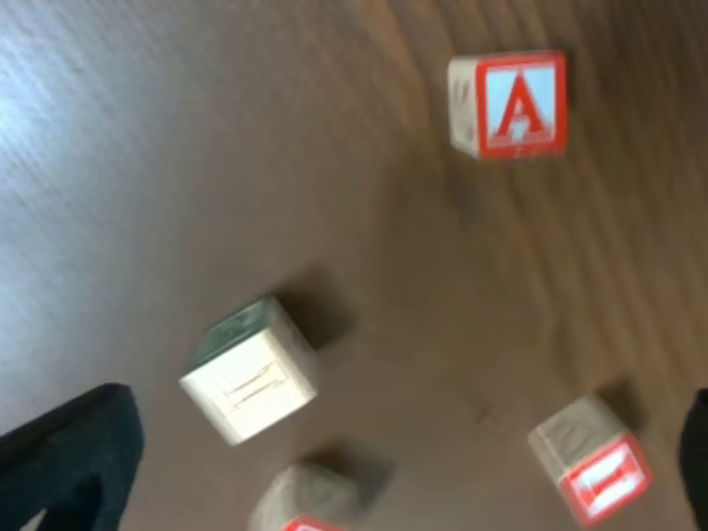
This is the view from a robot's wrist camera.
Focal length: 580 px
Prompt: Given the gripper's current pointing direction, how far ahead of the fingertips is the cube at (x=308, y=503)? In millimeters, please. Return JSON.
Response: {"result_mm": 72}

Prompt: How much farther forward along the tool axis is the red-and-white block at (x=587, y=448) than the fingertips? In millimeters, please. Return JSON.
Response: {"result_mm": 87}

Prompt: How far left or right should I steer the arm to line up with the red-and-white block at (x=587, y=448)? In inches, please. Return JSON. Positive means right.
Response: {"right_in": 2.8}

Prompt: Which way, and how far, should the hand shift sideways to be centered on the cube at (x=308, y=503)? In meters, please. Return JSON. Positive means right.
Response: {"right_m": -0.035}

